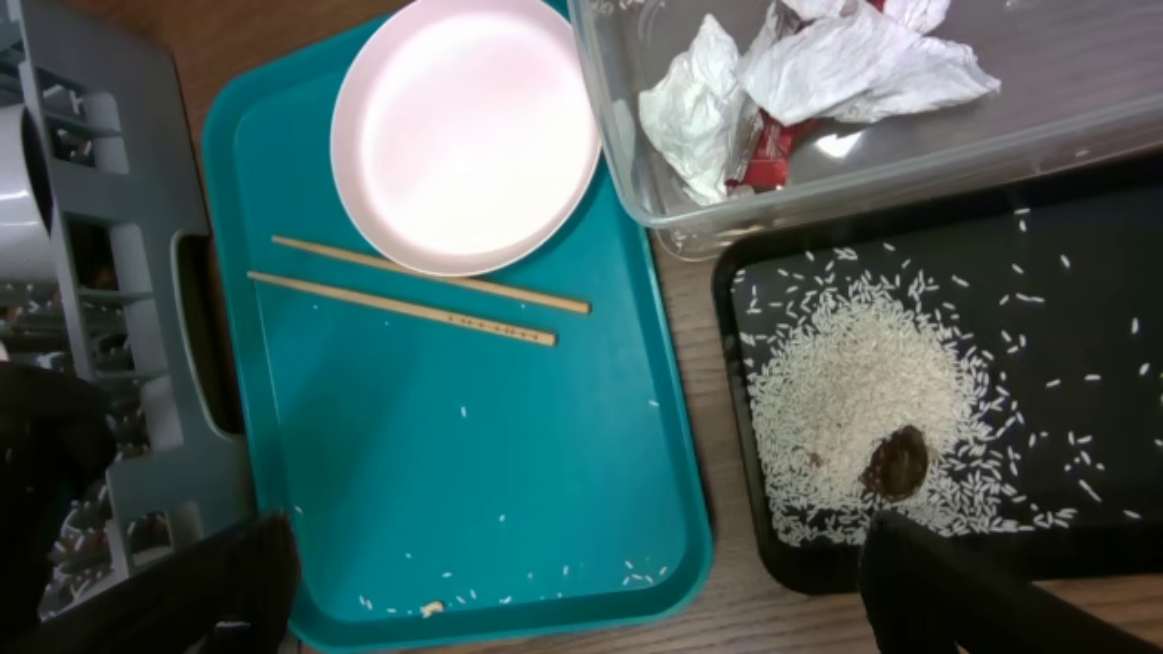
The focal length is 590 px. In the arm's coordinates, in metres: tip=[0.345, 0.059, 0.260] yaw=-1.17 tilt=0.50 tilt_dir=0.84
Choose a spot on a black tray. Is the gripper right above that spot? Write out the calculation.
Black tray: pixel (1096, 206)
Going straight down, the gripper lands at: (679, 395)
Offset right in the picture ~ 0.211 m
Offset up in the picture ~ 0.102 m
Picture right, in the arm's axes = (cos(yaw), sin(yaw)) = (cos(-1.17), sin(-1.17)) = (0.390, -0.921)
Picture up, in the arm's axes = (-sin(yaw), cos(yaw)) = (0.921, 0.390)
Move = offset right * picture right + offset up * picture up = 0.211 * (0.390, -0.921) + 0.102 * (0.921, 0.390) = (0.176, -0.155) m
New position = tip + move = (0.345, 0.059) + (0.176, -0.155) = (0.521, -0.096) m
Length of the move = sqrt(0.176**2 + (-0.155)**2) = 0.235 m
Lined up (within 0.02 m)? 0.235 >= 0.02, so no
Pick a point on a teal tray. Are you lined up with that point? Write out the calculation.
Teal tray: pixel (475, 464)
Going straight down, the gripper lands at: (679, 395)
Offset right in the picture ~ -0.133 m
Offset up in the picture ~ -0.049 m
Picture right, in the arm's axes = (cos(yaw), sin(yaw)) = (cos(-1.17), sin(-1.17)) = (0.390, -0.921)
Picture up, in the arm's axes = (-sin(yaw), cos(yaw)) = (0.921, 0.390)
Move = offset right * picture right + offset up * picture up = -0.133 * (0.390, -0.921) + (-0.049) * (0.921, 0.390) = (-0.097, 0.103) m
New position = tip + move = (0.345, 0.059) + (-0.097, 0.103) = (0.248, 0.162) m
Length of the move = sqrt((-0.097)**2 + 0.103**2) = 0.141 m
Lined up (within 0.02 m)? 0.141 >= 0.02, so no
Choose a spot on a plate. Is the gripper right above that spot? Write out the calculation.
Plate: pixel (466, 148)
Going straight down, the gripper lands at: (679, 395)
Offset right in the picture ~ -0.141 m
Offset up in the picture ~ 0.160 m
Picture right, in the arm's axes = (cos(yaw), sin(yaw)) = (cos(-1.17), sin(-1.17)) = (0.390, -0.921)
Picture up, in the arm's axes = (-sin(yaw), cos(yaw)) = (0.921, 0.390)
Move = offset right * picture right + offset up * picture up = -0.141 * (0.390, -0.921) + 0.160 * (0.921, 0.390) = (0.092, 0.192) m
New position = tip + move = (0.345, 0.059) + (0.092, 0.192) = (0.437, 0.251) m
Length of the move = sqrt(0.092**2 + 0.192**2) = 0.213 m
Lined up (within 0.02 m)? 0.213 >= 0.02, so no
